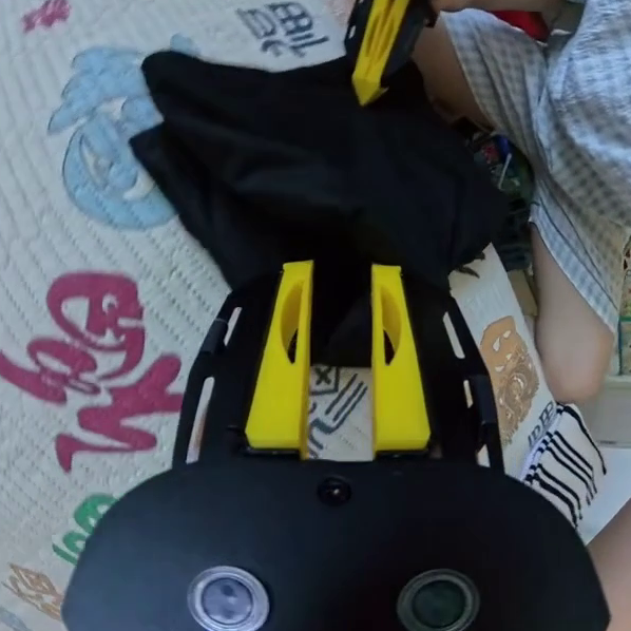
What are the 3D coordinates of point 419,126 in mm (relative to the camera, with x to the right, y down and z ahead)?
(113, -205, 268)

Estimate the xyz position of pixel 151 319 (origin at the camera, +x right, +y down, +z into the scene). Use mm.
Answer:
(-103, 6, 173)

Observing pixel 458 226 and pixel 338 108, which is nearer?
pixel 338 108

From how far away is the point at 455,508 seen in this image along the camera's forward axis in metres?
0.047

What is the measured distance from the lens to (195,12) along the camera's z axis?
0.537ft

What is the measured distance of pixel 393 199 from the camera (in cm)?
23.8

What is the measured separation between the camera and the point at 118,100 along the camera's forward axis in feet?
0.490

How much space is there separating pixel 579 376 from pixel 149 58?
739 mm

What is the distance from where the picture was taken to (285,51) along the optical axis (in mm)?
208

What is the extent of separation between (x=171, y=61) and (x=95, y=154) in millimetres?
92

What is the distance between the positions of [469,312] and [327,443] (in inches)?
8.59

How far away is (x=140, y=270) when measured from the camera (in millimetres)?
168

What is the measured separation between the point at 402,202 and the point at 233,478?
0.824 ft

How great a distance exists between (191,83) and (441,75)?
0.398 m

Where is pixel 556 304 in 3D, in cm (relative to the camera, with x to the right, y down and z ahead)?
(43.3, -0.1, 42.9)

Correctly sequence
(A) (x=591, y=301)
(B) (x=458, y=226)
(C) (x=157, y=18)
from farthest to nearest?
(A) (x=591, y=301), (B) (x=458, y=226), (C) (x=157, y=18)

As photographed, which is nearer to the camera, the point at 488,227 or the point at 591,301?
the point at 488,227

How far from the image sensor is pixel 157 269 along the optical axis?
0.173 meters

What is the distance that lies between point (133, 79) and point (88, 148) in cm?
6.6

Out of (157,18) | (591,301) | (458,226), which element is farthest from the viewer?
(591,301)

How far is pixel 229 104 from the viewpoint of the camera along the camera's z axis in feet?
0.571

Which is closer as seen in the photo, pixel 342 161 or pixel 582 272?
pixel 342 161

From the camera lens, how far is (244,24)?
0.187 metres
